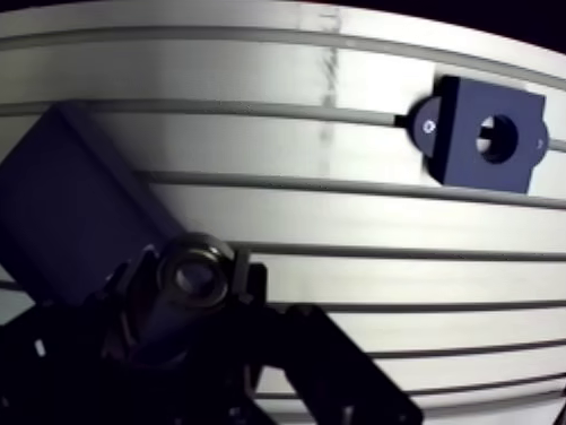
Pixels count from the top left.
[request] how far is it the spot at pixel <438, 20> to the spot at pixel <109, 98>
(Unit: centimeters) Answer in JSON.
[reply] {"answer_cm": 23.4}
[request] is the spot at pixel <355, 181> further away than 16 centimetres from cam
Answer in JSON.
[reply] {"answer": true}
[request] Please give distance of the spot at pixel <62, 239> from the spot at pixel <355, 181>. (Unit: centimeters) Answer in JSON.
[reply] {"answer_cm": 22.4}
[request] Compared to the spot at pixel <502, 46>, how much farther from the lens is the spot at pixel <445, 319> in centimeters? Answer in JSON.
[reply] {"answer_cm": 8.1}
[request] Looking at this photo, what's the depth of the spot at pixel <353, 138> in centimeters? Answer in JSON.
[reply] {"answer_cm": 29.2}
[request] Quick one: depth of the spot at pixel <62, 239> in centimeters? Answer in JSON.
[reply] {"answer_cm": 29.9}
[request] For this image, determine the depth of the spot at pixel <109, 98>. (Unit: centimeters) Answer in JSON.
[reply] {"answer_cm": 27.2}
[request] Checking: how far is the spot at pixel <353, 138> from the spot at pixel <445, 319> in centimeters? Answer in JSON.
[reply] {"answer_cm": 18.2}
